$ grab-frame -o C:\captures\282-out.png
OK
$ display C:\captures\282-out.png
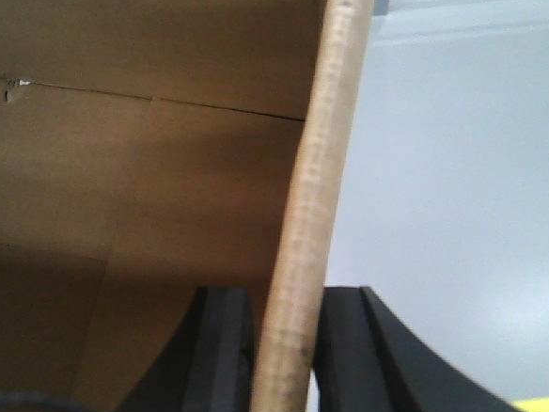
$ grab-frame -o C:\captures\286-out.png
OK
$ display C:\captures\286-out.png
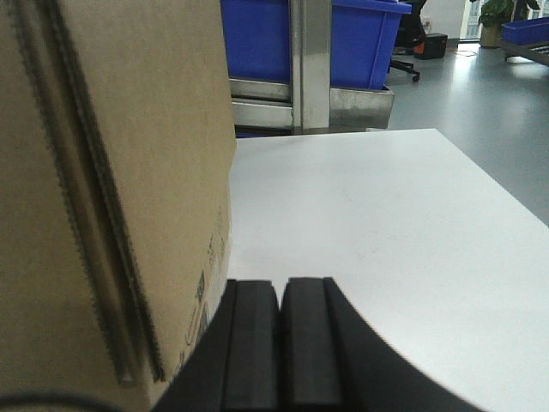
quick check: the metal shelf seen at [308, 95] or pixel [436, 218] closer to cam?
pixel [436, 218]
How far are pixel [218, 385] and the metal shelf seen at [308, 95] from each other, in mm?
about 690 mm
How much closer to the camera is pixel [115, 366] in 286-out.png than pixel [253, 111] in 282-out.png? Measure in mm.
185 mm
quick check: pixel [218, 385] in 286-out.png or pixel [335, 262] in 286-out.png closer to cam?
pixel [218, 385] in 286-out.png
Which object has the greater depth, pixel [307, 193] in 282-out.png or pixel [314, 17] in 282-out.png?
pixel [314, 17] in 282-out.png
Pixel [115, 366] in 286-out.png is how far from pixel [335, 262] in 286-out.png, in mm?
about 302 mm
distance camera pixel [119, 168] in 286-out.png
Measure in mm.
about 123 mm
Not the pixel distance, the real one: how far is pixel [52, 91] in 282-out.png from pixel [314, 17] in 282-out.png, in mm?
about 240 mm
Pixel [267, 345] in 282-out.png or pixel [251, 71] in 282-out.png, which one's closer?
pixel [267, 345] in 282-out.png
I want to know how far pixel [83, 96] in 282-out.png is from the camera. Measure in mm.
about 356 mm
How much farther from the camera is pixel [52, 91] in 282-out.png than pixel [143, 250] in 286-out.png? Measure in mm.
213 mm
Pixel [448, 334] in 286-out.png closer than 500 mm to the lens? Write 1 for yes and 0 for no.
1
